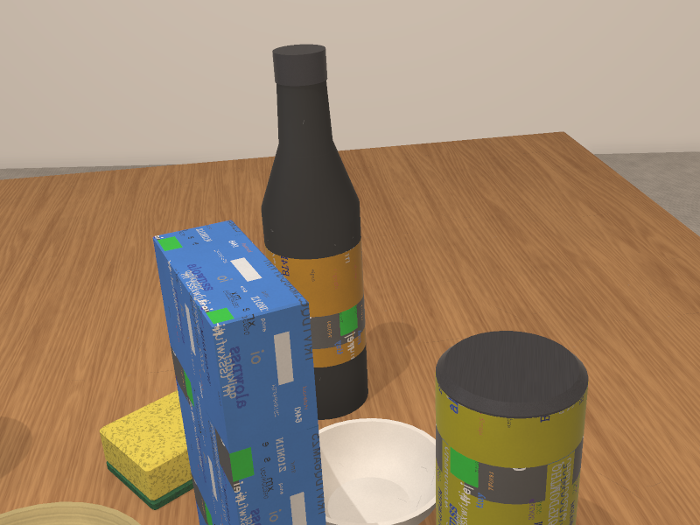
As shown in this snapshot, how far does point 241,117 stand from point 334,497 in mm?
2563

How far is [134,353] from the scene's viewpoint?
0.624 meters

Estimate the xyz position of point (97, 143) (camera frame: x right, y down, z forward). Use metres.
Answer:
(-0.911, -0.428, 2.996)

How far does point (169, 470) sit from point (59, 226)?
1.546 feet

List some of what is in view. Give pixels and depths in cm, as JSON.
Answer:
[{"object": "bowl", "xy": [377, 472], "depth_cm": 48.0}]

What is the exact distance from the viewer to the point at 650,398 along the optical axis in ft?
1.776

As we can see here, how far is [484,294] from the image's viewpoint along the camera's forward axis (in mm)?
682

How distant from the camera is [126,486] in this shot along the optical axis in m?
0.488

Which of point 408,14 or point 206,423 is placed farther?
point 408,14

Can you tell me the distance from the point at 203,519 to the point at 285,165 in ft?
0.650

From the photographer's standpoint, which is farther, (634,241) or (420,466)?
(634,241)

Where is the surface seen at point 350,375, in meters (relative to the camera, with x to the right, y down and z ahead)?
(0.000, 0.072, 0.531)

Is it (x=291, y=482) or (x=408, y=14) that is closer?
(x=291, y=482)

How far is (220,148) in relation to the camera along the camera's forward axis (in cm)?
297.2

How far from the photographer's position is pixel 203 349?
1.032 feet

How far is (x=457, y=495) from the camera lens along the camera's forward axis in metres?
0.369

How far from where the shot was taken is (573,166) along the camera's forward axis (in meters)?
0.952

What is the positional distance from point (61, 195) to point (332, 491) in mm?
610
